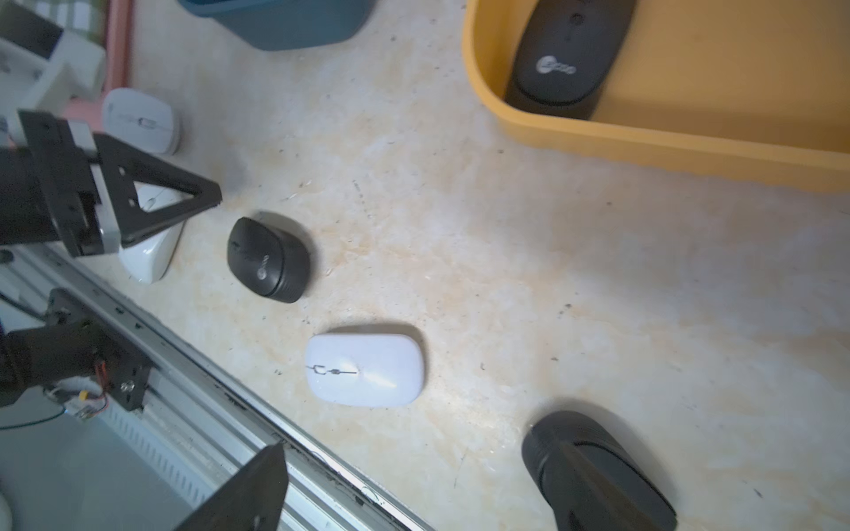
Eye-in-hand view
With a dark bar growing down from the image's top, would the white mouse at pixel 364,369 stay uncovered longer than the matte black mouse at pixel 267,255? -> yes
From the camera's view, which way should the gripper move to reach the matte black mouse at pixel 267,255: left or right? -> left
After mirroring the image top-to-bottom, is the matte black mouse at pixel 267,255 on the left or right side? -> left
